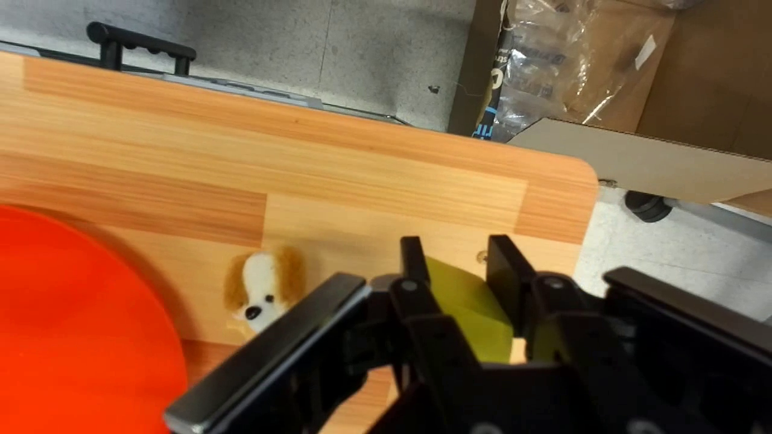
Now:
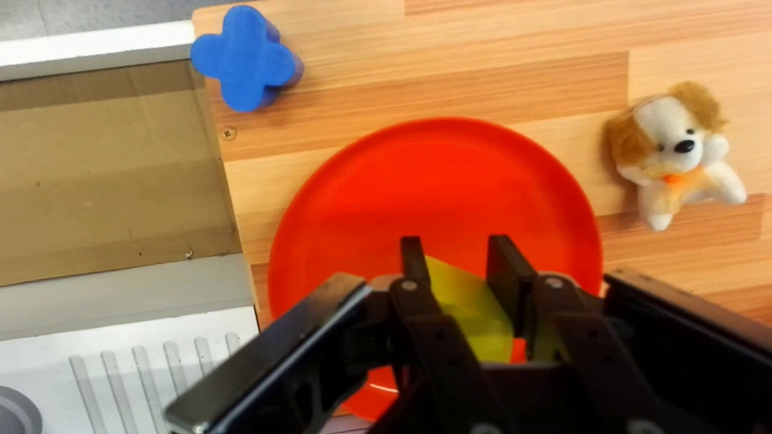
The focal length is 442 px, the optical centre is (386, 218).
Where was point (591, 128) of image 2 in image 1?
[222, 257]
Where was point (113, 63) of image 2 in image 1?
out of view
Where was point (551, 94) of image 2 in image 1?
[180, 212]
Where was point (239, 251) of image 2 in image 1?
out of view
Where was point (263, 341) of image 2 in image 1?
on the gripper
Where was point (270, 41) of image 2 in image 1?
out of view
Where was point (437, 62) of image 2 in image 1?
[54, 146]
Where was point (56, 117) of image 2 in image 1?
out of view
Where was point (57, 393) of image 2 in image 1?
out of view
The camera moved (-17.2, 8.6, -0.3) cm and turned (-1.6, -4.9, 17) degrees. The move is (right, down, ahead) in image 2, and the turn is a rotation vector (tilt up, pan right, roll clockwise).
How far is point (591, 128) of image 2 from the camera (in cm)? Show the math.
Same point in image 1: (222, 257)
Lens distortion: small
Corrected for the turn = (222, 257) rotated by (1.6, 4.9, -17) degrees = (280, 283)
Parallax in x = 280 - 591 = -311 px
Pixels from centre = 280 - 386 = -106 px
Depth = (focal length × move right - pixels from centre × move ahead) / parallax = (442 × (-17.2) - (-106) × (-0.3)) / (-311) = (-7602.4 - 31.8) / (-311) = -7634.2 / (-311) = 24.5 cm
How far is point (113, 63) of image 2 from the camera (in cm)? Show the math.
Same point in image 1: out of view, so can't triangulate
Depth by eye ≈ 27.2 cm
